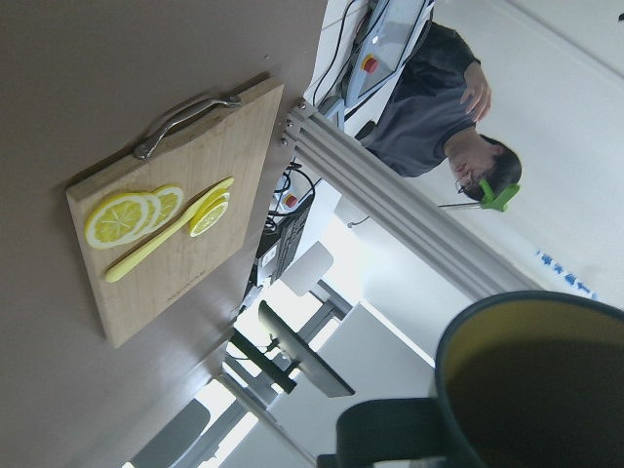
What is the direct line distance between pixel [313, 26] and pixel [129, 437]? (in inches) Digits only.
40.8
I'm trying to tell which is farther from the camera, pixel [204, 149] or pixel [463, 284].
pixel [463, 284]
Checking: how far is pixel [313, 26] from my camera right now? (in inches) Digits only.
18.7
Pixel [370, 408] vs pixel [126, 193], which is nearer the lens?
pixel [370, 408]
Pixel [498, 258] — depth? (in inches) Digits only.
19.3
dist pixel [463, 284] to pixel [370, 408]? (in inches) Digits only.
16.8
